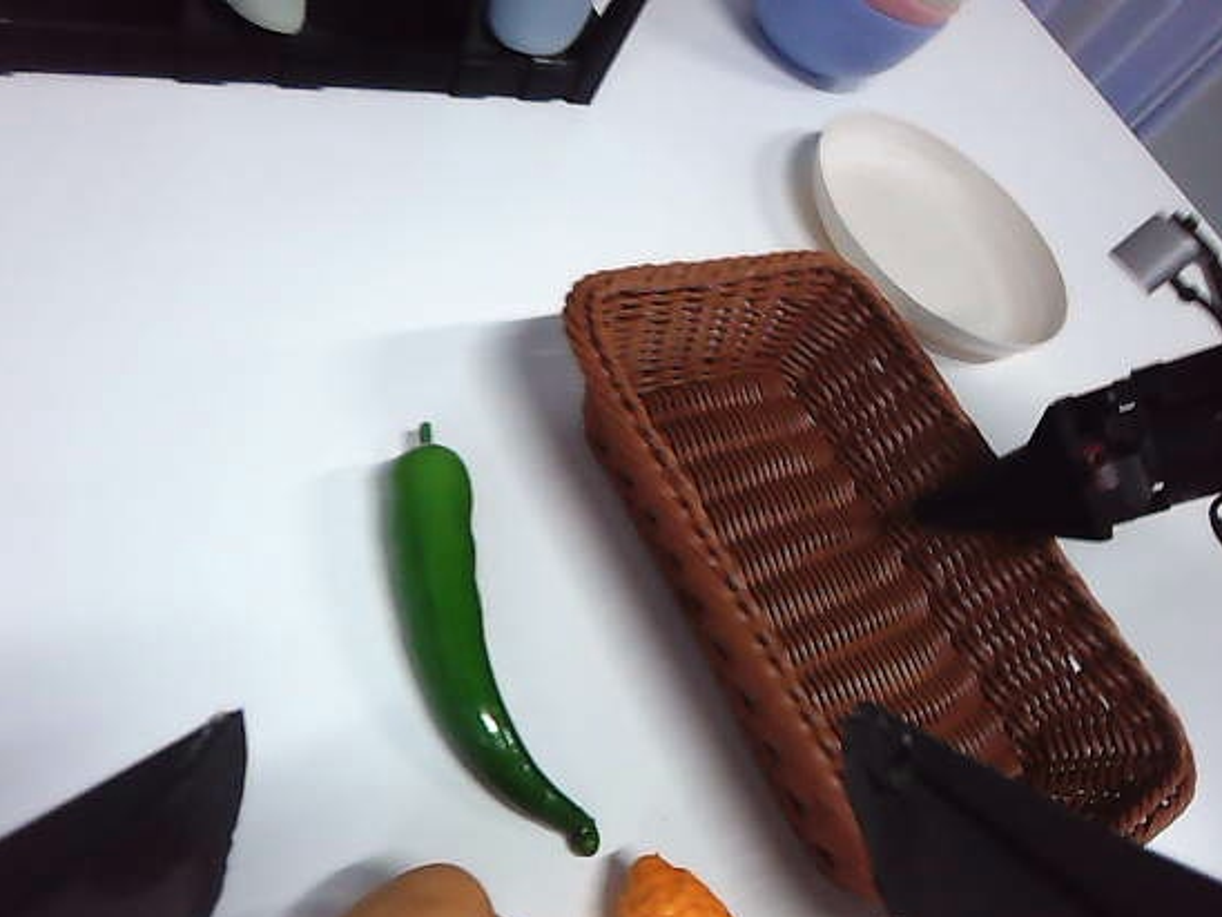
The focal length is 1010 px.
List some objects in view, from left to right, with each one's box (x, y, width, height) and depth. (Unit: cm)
- green chili pepper: [390, 424, 210, 433], 37.1 cm
- brown wicker basket: [564, 252, 629, 645], 48.5 cm
- white plate: [814, 114, 254, 245], 67.5 cm

